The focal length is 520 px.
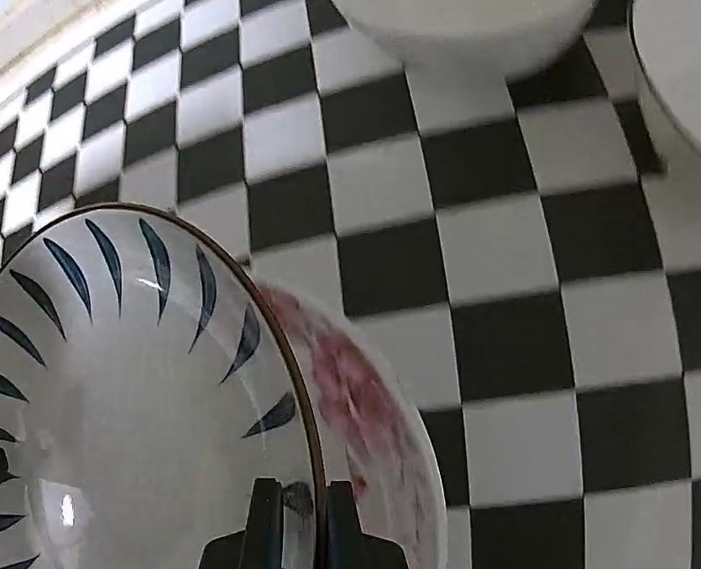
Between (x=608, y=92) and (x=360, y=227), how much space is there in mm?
129

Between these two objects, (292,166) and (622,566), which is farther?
(292,166)

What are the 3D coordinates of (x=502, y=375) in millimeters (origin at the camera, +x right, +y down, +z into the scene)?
(58, 33, 187)

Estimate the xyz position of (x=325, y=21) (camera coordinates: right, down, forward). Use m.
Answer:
(-0.010, -0.146, 0.258)

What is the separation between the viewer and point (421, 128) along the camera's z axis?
22.4 cm

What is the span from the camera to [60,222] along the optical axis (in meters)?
0.15

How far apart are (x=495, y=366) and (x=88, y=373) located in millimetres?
152

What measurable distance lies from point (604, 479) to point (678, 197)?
0.12 metres

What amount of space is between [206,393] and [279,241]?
0.10 m

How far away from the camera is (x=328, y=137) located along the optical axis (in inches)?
9.41

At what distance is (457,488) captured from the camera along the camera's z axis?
0.18 metres

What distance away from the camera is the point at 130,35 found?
32.3 cm

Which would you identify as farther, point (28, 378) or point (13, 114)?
point (13, 114)

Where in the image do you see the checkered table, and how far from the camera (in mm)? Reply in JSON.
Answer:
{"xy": [596, 380], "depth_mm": 174}

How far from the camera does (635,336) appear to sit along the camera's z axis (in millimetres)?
173

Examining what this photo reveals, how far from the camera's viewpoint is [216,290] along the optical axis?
0.14m

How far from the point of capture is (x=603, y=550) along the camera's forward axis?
0.16 meters

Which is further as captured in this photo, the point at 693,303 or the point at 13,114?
the point at 13,114
